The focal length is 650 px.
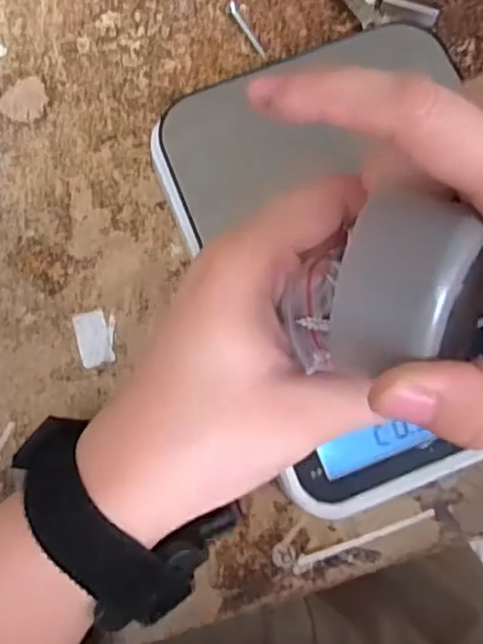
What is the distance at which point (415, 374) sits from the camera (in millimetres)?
156

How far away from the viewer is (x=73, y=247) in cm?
30.4

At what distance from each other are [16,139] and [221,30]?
122mm

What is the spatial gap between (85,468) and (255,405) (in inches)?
2.17

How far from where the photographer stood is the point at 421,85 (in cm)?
14.9

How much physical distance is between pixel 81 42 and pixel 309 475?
24.0 cm

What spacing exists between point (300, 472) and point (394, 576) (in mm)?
189

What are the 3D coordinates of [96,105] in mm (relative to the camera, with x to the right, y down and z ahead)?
(-75, -113, 316)

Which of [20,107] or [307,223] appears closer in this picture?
[307,223]

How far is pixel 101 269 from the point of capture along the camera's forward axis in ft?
0.996

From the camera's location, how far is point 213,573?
0.287 meters

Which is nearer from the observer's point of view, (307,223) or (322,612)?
(307,223)

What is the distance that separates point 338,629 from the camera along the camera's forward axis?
0.393 meters

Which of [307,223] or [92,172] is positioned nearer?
[307,223]

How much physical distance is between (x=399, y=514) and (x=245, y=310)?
0.147 m

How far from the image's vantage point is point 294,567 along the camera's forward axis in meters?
0.289

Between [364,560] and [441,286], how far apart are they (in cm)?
17.1

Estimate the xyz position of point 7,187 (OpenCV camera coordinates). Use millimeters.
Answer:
(-117, -68, 308)

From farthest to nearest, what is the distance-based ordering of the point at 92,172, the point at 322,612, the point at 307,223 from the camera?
the point at 322,612
the point at 92,172
the point at 307,223

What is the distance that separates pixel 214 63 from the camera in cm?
32.3

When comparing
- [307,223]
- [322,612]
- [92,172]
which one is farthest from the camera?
[322,612]

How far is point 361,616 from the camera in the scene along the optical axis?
40.5 cm

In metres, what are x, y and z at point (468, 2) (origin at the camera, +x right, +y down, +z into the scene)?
(0.121, -0.172, 0.334)
